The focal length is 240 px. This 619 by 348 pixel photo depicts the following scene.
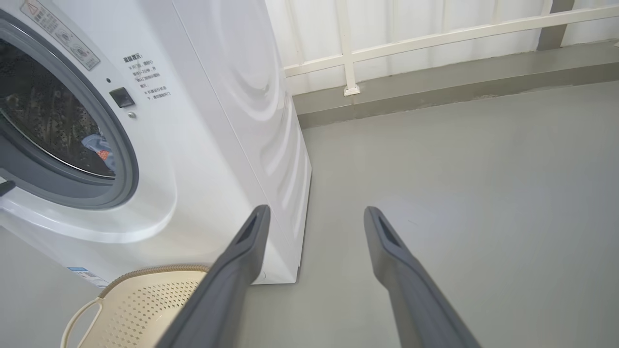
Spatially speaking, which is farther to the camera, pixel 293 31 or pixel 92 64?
pixel 293 31

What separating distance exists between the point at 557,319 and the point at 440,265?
0.601 feet

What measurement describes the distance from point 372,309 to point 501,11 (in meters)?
1.169

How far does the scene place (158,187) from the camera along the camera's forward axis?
0.361m

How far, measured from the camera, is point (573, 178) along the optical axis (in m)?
0.549

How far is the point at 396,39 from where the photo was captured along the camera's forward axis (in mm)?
966

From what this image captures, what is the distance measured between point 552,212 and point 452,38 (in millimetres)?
767

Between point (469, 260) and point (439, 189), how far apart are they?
0.706 feet

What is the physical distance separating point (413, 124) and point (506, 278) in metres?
0.631

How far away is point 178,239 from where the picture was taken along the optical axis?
0.416m

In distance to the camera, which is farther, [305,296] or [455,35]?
[455,35]

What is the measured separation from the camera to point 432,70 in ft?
3.512

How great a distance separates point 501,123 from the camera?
79.1 cm

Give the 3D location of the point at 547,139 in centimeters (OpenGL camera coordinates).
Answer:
(70.5, 10.4, -67.7)

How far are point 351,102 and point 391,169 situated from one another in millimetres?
405

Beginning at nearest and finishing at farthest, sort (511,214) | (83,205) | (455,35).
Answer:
(83,205) < (511,214) < (455,35)

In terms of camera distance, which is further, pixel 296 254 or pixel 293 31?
pixel 293 31

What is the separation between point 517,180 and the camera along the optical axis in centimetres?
58.8

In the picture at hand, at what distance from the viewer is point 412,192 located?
2.105 ft

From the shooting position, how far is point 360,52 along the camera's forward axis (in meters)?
0.962

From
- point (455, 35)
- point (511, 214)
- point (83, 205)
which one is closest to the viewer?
point (83, 205)

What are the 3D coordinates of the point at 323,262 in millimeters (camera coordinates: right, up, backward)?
(30, -201, -540)

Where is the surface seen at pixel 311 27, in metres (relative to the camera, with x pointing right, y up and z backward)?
(0.004, 0.595, -0.941)
